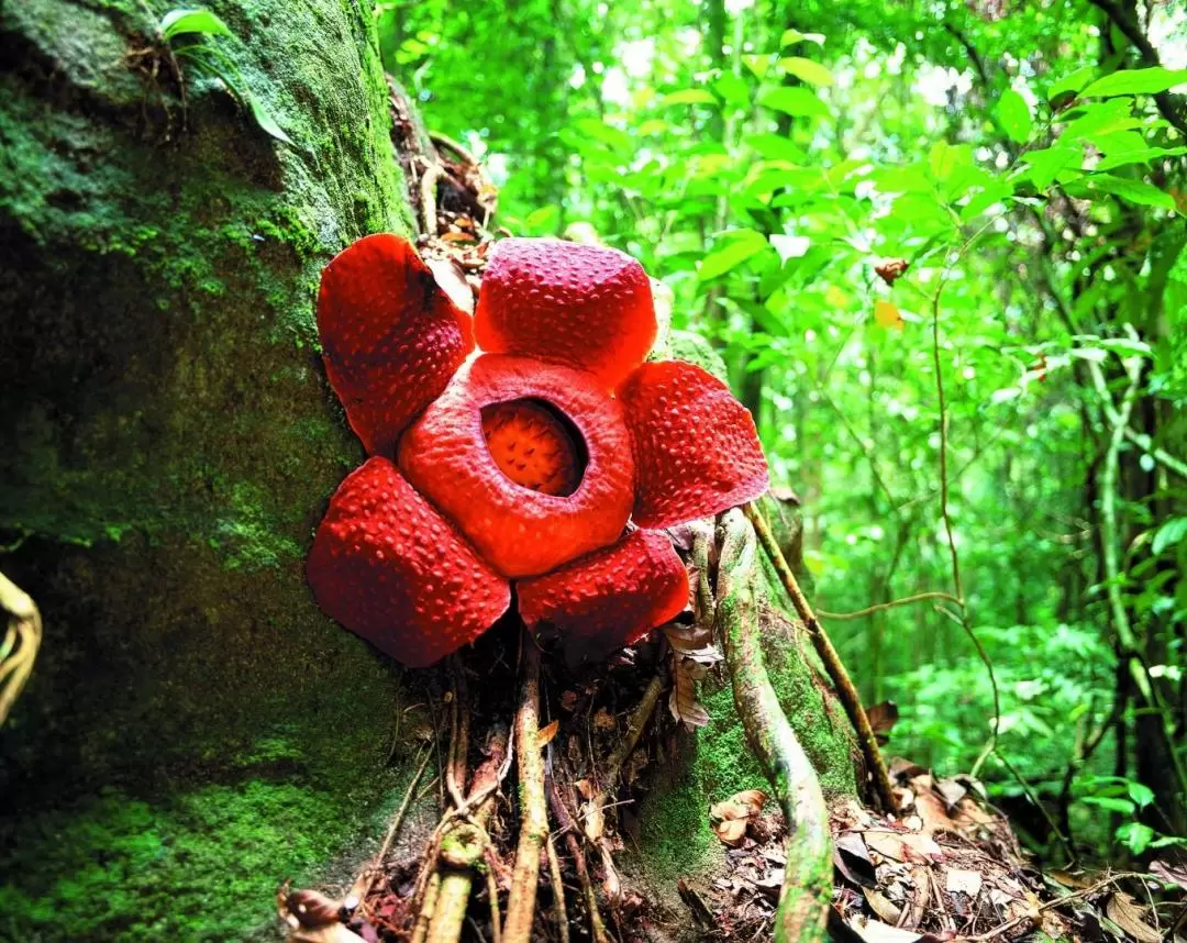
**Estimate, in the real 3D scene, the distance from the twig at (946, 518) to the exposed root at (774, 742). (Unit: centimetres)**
63.8 cm

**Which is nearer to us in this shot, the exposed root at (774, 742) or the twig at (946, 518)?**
the exposed root

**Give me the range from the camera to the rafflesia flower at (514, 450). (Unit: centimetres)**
105.1 cm

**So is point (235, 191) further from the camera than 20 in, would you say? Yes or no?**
yes

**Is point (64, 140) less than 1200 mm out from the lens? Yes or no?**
yes

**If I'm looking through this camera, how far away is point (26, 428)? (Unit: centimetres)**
82.6 cm

